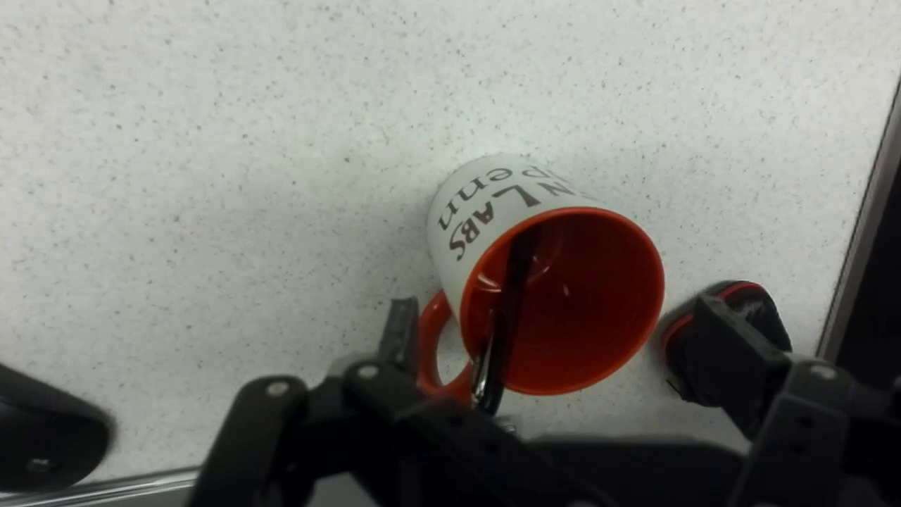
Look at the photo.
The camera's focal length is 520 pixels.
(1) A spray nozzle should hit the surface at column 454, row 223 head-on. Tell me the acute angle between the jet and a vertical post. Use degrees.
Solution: 90 degrees
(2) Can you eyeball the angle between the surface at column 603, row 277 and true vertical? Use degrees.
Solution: 5 degrees
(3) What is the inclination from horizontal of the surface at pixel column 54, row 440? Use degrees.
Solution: 21 degrees
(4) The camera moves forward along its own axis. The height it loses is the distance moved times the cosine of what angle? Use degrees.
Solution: 24 degrees
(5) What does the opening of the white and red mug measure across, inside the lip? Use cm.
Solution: 7.9 centimetres
